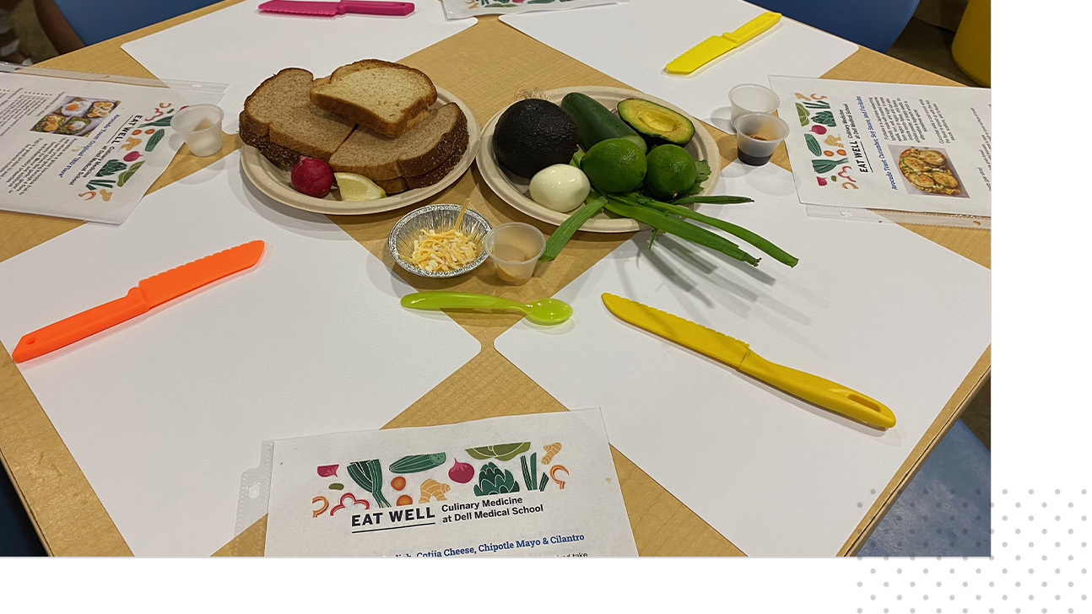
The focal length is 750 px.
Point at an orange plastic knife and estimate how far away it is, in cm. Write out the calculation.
Pixel: (137, 300)
Edges: (11, 354), (264, 245)
Size in the image = √((264 - 11)² + (354 - 245)²) = 275 px
Physical size ≈ 23.9 cm
Distance from the camera = focal length · physical size / size in the image = 750 · 23.9 / 275 = 65.2 cm
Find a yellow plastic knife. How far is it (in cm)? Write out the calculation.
Pixel: (751, 361)
Edges: (602, 298), (894, 422)
Size in the image = √((894 - 602)² + (422 - 298)²) = 317 px
Physical size ≈ 25.8 cm
Distance from the camera = focal length · physical size / size in the image = 750 · 25.8 / 317 = 61.0 cm
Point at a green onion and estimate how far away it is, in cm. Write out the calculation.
Pixel: (727, 228)
Edges: (635, 200), (798, 259)
Size in the image = √((798 - 635)² + (259 - 200)²) = 173 px
Physical size ≈ 15.7 cm
Distance from the camera = focal length · physical size / size in the image = 750 · 15.7 / 173 = 68.1 cm
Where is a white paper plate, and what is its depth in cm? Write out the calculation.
Pixel: (600, 220)
Edges: (482, 177), (713, 140)
Size in the image = √((713 - 482)² + (177 - 140)²) = 234 px
Physical size ≈ 23.9 cm
Distance from the camera = focal length · physical size / size in the image = 750 · 23.9 / 234 = 76.6 cm
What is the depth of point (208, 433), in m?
0.57
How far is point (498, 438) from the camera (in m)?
0.57
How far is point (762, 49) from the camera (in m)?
1.00
